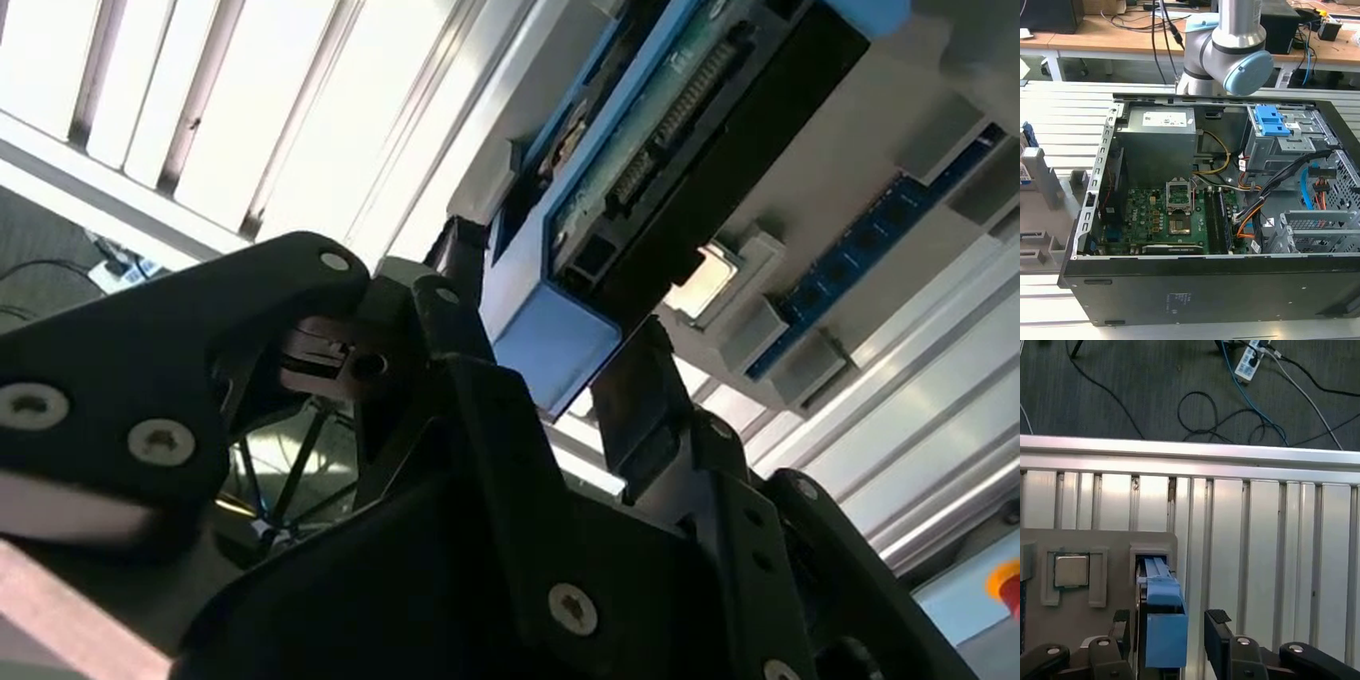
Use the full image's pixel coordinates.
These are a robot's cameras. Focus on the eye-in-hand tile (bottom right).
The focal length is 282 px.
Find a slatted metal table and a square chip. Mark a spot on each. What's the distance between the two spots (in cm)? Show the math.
Slatted metal table: pixel (1281, 552), depth ≈ 30.5 cm
Square chip: pixel (1070, 571), depth ≈ 28.0 cm
Offset in the image plane ≈ 22.2 cm
Depth offset = 30.5 − 28.0 = 2.5 cm
Total distance = √(offset in the image plane² + depth offset²) = √(22.2² + 2.5²) = 22.3 cm
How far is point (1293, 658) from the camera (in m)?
0.105
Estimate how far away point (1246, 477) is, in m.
0.303
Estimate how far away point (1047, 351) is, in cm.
115.3
